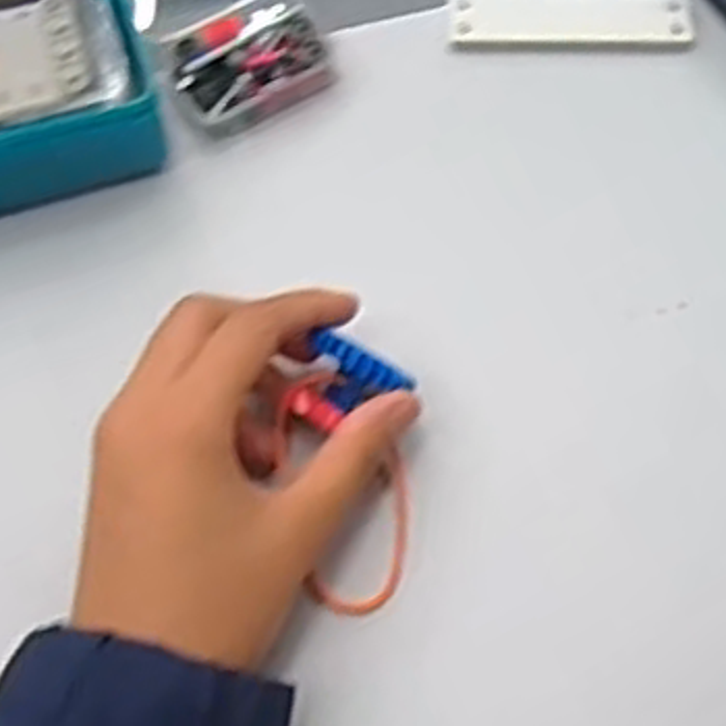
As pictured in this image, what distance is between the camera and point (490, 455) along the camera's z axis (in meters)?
0.426

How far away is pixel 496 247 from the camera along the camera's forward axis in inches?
18.02

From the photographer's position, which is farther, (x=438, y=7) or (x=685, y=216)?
(x=438, y=7)

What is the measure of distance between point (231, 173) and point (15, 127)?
82 millimetres

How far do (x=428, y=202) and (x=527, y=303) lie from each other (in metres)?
0.058

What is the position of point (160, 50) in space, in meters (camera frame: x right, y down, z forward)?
(-0.080, -0.123, 0.482)

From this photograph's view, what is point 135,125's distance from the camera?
454 millimetres

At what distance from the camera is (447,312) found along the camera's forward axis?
450 millimetres

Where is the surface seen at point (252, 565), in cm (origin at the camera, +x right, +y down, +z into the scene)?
(-3.1, 5.6, 35.7)

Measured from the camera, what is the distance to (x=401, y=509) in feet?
1.357

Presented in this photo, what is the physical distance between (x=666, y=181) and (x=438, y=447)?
137 millimetres

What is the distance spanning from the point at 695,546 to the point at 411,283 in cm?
13.8

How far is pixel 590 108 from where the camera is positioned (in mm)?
473

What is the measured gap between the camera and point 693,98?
1.558 feet

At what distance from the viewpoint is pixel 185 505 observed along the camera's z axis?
35.3 cm

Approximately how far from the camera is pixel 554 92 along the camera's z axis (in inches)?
18.83

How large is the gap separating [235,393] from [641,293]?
0.162 meters

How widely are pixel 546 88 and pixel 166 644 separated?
0.861 feet

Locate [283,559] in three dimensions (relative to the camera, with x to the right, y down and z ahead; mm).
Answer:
(-22, 56, 362)
